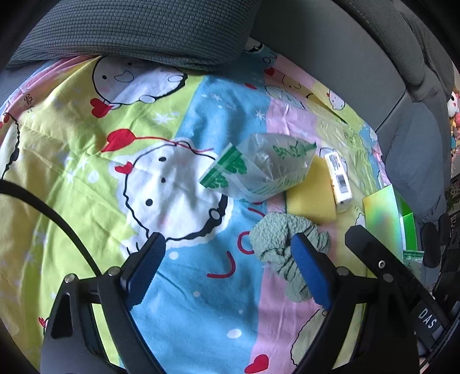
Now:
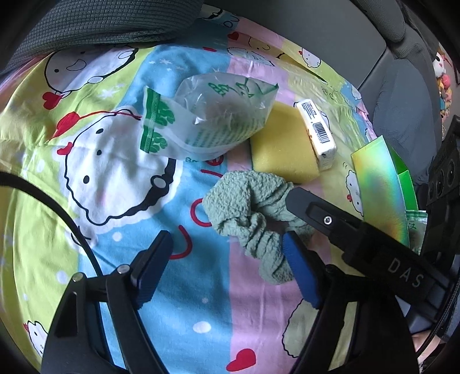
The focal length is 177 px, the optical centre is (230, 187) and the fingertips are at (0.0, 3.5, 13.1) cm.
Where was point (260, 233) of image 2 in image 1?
[291, 261]
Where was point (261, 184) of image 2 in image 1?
[296, 225]
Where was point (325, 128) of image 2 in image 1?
[345, 179]
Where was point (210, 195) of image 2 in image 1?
[256, 229]
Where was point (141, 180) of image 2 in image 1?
[200, 211]
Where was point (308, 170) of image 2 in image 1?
[328, 214]
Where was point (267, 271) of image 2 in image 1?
[295, 290]
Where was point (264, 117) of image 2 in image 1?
[305, 174]
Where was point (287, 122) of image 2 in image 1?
[316, 173]
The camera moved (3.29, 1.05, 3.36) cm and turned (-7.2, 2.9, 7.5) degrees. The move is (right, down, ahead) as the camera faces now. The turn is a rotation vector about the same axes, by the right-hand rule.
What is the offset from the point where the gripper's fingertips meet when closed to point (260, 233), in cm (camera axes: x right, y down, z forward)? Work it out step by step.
Match in image 1: (291, 261)
Lens distortion: too large to triangulate
Depth by eye: about 11.3 cm
Right of the camera = (x - centre x) * depth / focal length = (260 - 230) * 11.3 / 177 = 1.9 cm
Down from the camera = (y - centre y) * depth / focal length = (233 - 187) * 11.3 / 177 = 2.9 cm
Offset = (right, down, depth) - fingertips = (1.9, 2.9, 11.3) - (0.0, 3.5, 13.1) = (1.9, -0.6, -1.8) cm
If I closed now, would that point be between the fingertips? yes
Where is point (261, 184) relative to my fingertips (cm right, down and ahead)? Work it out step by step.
Match in image 1: (296, 225)
Lens distortion: too large to triangulate
Depth by eye: about 12.4 cm
Right of the camera = (x - centre x) * depth / focal length = (261 - 230) * 12.4 / 177 = 2.2 cm
Down from the camera = (y - centre y) * depth / focal length = (184 - 187) * 12.4 / 177 = -0.2 cm
Offset = (right, down, depth) - fingertips = (2.2, -0.2, 12.4) - (0.0, 3.5, 13.1) = (2.2, -3.7, -0.7) cm
If I closed now, would that point be between the fingertips? no
